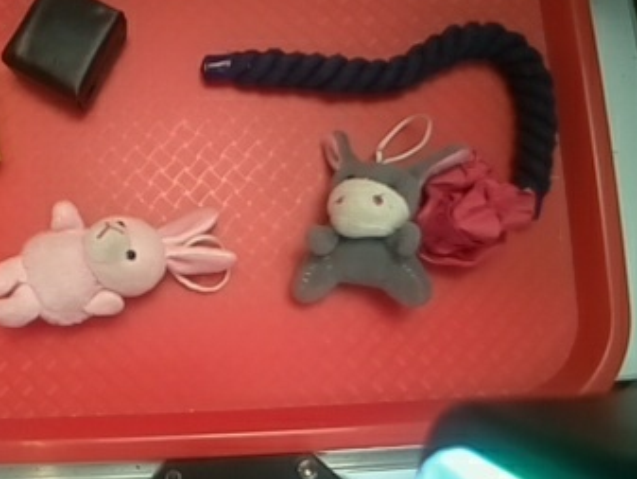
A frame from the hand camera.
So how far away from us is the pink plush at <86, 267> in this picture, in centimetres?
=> About 24.9 centimetres from the camera.
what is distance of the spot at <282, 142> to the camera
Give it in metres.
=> The camera is 0.305 metres from the spot at <282, 142>.
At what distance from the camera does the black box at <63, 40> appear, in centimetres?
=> I'd estimate 27.0 centimetres.
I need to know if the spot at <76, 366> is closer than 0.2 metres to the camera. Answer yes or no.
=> No.
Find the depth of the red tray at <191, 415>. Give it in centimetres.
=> 27.6 centimetres from the camera.
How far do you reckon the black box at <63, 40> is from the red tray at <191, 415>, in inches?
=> Best guess: 7.1 inches.
